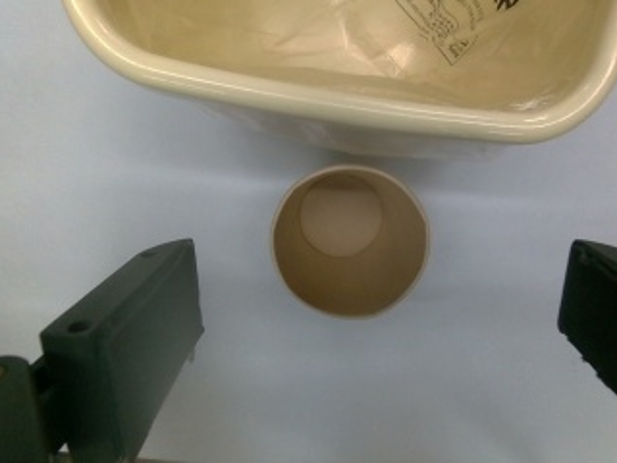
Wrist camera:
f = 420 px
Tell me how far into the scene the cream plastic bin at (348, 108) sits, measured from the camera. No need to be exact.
5 in
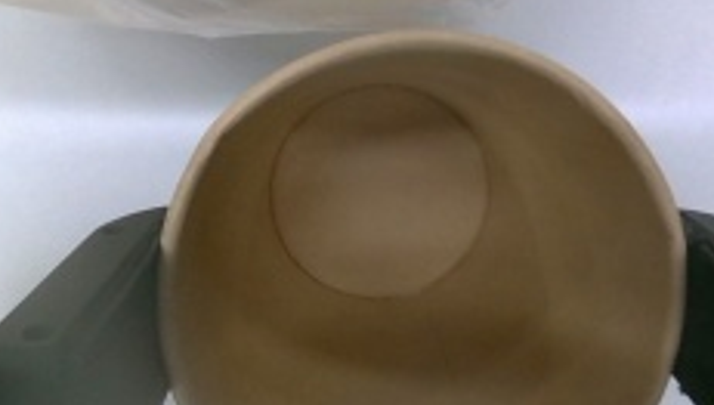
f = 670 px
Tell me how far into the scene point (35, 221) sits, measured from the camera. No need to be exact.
10 in
